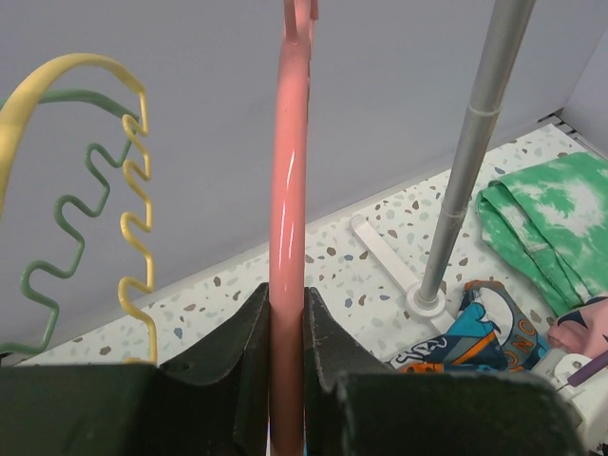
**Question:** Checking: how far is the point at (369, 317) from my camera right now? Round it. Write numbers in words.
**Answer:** Fifty-seven centimetres.

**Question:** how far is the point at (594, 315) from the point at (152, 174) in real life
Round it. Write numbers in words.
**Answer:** Fifty-six centimetres.

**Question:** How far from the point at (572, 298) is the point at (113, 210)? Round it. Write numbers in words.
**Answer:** Sixty-four centimetres.

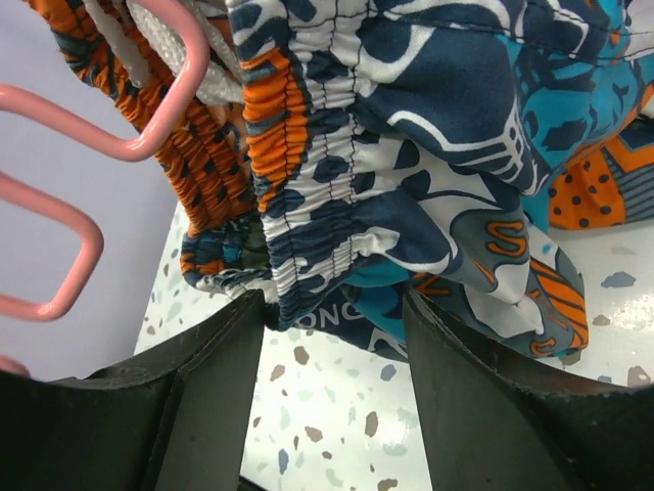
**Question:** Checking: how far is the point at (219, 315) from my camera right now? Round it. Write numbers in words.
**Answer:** Twelve centimetres.

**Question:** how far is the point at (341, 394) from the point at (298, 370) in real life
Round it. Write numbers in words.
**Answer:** Five centimetres.

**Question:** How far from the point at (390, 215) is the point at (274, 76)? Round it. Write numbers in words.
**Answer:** Five centimetres.

